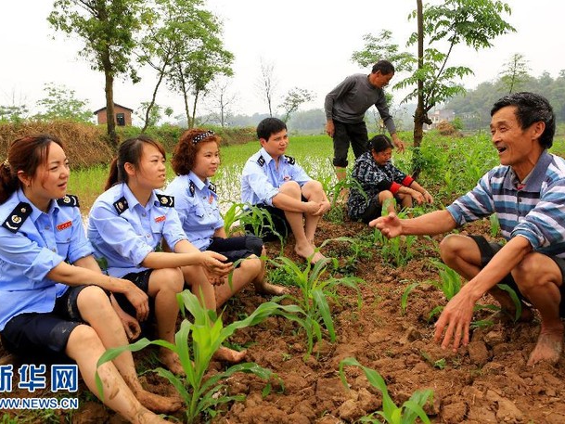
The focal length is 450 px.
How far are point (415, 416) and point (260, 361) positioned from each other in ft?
2.97

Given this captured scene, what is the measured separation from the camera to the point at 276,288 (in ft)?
9.99

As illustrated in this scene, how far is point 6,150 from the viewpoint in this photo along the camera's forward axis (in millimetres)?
12086

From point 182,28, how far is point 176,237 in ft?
65.2

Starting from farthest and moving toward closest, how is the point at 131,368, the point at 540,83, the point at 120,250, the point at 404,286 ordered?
the point at 540,83 > the point at 404,286 > the point at 120,250 > the point at 131,368

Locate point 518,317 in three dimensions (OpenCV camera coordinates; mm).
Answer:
(1193, 535, 2245)

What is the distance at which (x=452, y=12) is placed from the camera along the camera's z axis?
17.6 ft

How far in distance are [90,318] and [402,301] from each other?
65.1 inches

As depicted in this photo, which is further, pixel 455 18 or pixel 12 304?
pixel 455 18

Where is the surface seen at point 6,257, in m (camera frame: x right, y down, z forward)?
(-1.17, 0.19, 1.92)

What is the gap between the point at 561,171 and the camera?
6.33 feet

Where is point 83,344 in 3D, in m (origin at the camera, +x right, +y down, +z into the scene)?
(-0.77, 0.52, 1.76)

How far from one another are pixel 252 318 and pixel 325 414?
49cm

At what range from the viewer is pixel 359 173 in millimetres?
4440

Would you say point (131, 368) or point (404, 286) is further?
point (404, 286)

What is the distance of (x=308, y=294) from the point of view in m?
2.52

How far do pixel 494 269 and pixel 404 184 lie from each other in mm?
2723

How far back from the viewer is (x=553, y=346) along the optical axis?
2016mm

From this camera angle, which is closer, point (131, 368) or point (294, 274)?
point (131, 368)

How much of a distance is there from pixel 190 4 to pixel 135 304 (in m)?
21.7

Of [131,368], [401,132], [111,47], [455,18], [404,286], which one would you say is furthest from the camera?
[401,132]

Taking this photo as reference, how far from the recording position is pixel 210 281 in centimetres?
238

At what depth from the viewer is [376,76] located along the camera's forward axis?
5282 millimetres
